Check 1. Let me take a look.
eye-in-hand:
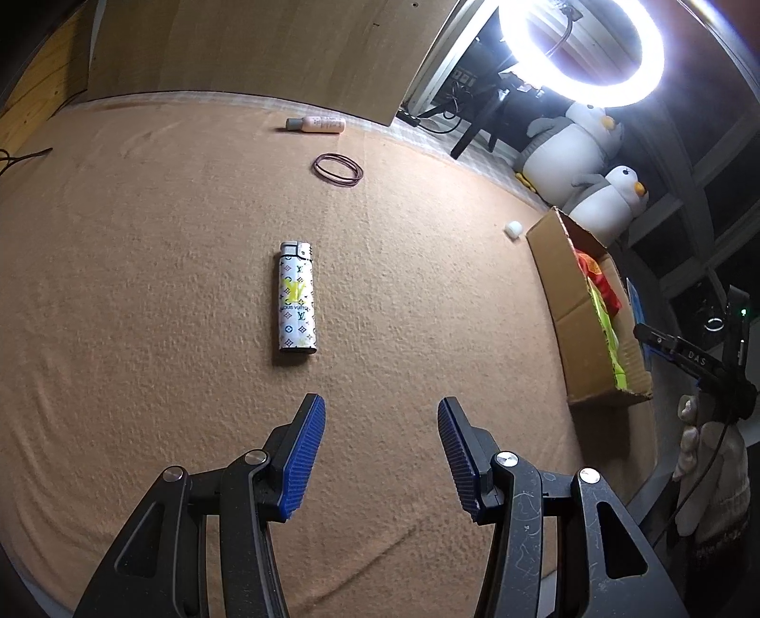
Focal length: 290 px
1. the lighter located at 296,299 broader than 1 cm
Yes
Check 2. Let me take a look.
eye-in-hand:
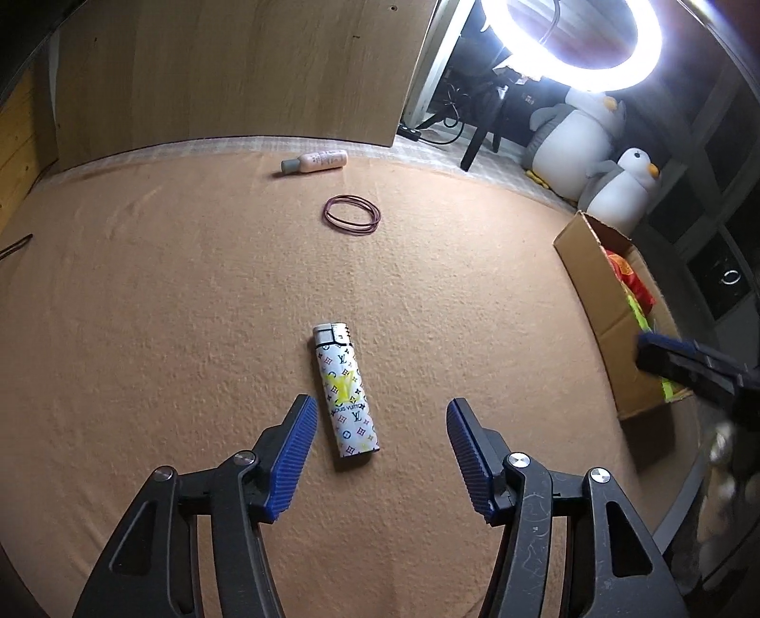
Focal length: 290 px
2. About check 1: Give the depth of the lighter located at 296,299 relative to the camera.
About 18.3 cm
